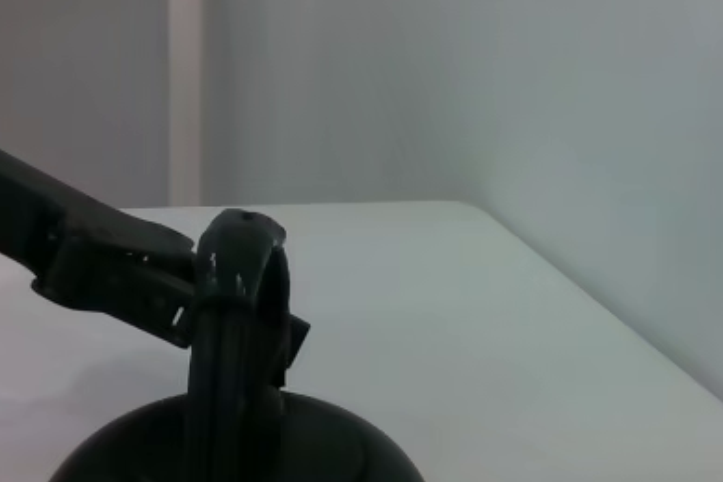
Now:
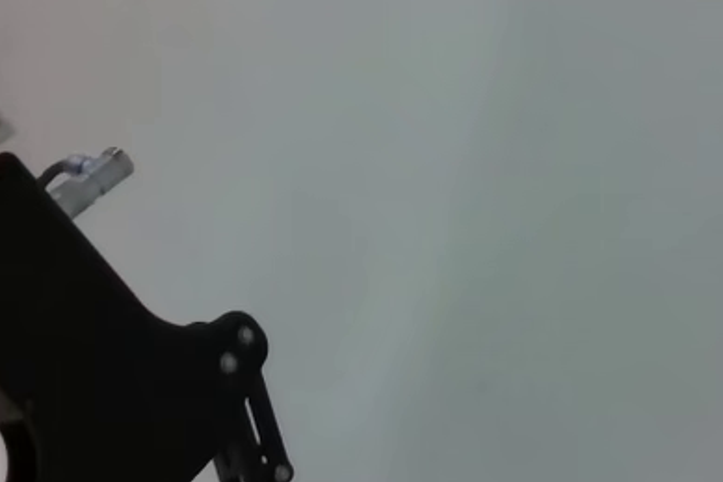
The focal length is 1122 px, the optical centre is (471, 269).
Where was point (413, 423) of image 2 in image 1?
out of view
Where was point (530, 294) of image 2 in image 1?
out of view
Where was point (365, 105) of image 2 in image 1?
out of view
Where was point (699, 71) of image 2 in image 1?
out of view
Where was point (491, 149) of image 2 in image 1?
out of view
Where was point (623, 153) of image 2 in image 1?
out of view
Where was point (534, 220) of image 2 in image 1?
out of view
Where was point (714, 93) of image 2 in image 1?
out of view
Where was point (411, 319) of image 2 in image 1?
out of view
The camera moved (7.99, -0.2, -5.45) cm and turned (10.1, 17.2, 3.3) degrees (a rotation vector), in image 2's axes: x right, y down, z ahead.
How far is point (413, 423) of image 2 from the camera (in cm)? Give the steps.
In image 1: out of view, so can't triangulate
Depth by eye ≈ 55.1 cm
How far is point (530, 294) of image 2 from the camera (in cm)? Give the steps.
In image 1: out of view, so can't triangulate
Depth by eye ≈ 49.4 cm
